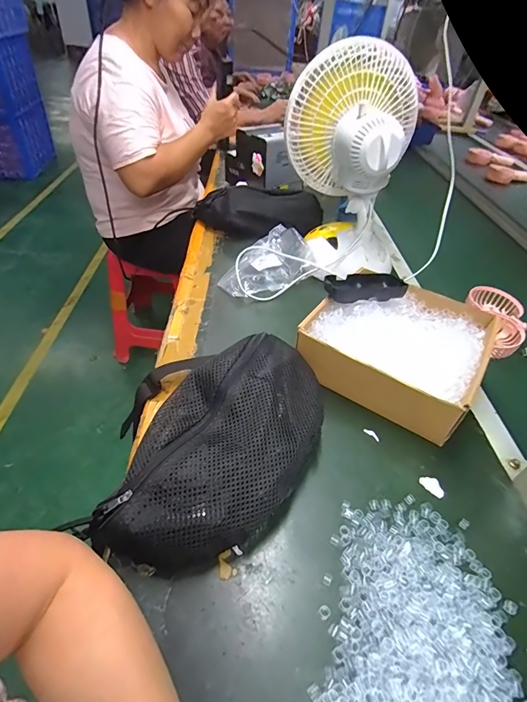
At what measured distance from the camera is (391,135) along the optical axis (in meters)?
0.503

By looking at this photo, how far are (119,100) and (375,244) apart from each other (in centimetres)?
64.0

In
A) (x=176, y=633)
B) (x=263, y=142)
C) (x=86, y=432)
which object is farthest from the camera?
(x=86, y=432)

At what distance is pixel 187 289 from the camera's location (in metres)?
0.626

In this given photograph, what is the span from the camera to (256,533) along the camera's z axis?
348mm

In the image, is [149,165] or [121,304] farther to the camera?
[121,304]

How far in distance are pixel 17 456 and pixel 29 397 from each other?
23.8 centimetres

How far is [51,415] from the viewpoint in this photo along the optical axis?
4.050ft

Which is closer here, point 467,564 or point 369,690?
point 369,690

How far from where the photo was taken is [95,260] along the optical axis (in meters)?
1.913

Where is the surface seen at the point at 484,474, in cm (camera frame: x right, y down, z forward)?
(23.9, 13.3, 40.4)

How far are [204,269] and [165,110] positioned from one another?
0.514m

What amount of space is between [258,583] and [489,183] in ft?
5.030

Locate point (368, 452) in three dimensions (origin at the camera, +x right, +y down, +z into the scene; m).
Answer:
(0.116, 0.113, 0.414)

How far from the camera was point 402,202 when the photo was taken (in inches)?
63.31

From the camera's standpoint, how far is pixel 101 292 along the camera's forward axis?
1686 millimetres

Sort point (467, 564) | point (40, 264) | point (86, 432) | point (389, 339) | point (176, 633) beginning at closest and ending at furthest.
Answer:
point (176, 633)
point (467, 564)
point (389, 339)
point (86, 432)
point (40, 264)

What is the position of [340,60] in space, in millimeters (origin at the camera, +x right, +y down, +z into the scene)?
(110, -413, 532)

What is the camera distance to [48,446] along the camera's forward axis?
1.147 m

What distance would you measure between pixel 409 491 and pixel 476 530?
6.5 cm

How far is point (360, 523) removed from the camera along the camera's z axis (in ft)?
1.150

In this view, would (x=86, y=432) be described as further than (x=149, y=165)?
Yes

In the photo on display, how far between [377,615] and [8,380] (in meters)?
1.423
